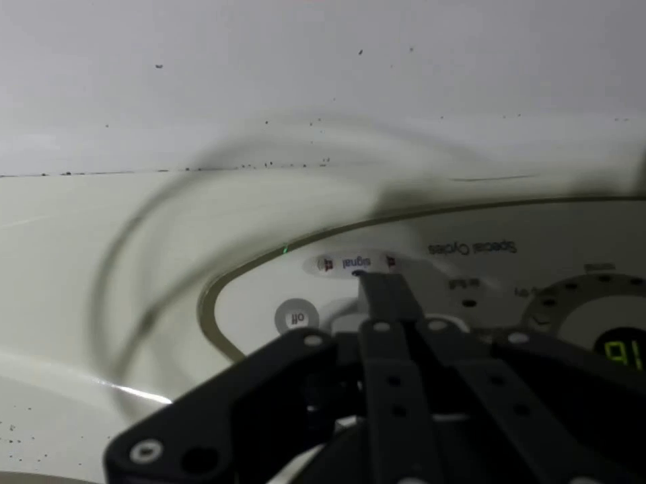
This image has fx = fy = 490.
Query: dist the surface at (162, 352) to the lit display at (632, 351)? Roughly is fine.
Result: 19 centimeters
Query: From the camera, how far is the lit display at (632, 351)? Roughly is fine.
Result: 21 centimeters
Query: How far away from the viewer does the surface at (552, 238) sit? Roughly is fine.
Result: 24 centimeters
Query: Distance of the surface at (570, 110) from the lens? Roughly is fine.
Result: 24 centimeters
Query: Which is farther from the spot the photo was taken from, the surface at (635, 190) or the surface at (162, 352)?
Result: The surface at (635, 190)
